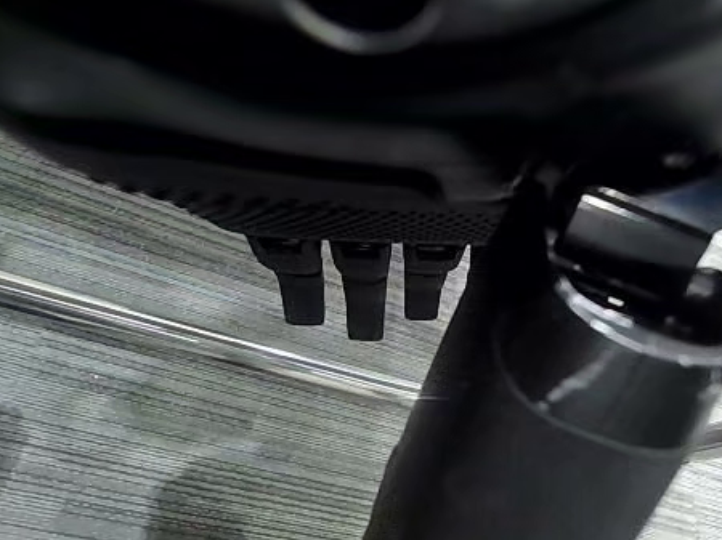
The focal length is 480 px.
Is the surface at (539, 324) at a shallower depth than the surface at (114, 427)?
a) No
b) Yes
b)
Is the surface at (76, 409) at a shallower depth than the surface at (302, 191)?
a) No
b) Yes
a)
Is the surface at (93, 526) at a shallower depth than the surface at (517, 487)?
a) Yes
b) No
b)
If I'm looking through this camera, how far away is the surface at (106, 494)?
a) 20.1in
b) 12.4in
a)
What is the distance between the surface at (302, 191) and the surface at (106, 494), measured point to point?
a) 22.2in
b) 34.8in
a)
